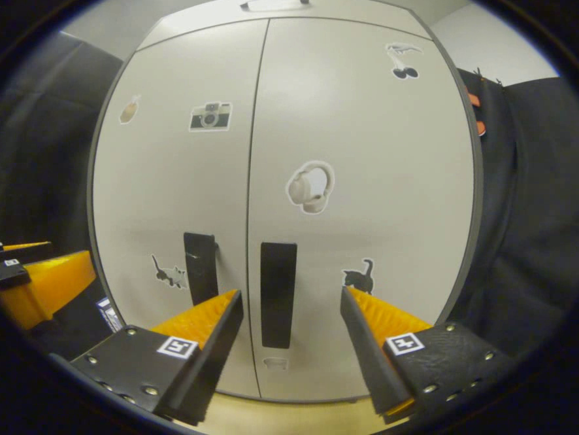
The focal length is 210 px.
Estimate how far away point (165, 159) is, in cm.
18.8
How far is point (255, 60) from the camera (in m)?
0.17
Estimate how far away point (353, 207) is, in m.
0.17
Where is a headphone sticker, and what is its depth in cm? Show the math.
Pixel: (310, 185)
Edge pixels: (294, 171), (328, 197)
Apparent size = sqrt((328 - 294)**2 + (197 - 171)**2) = 43 px
Real size ~ 3.8 cm
Distance from the camera = focal length * real size / apparent size = 210 * 3.8 / 43 = 18.6 cm
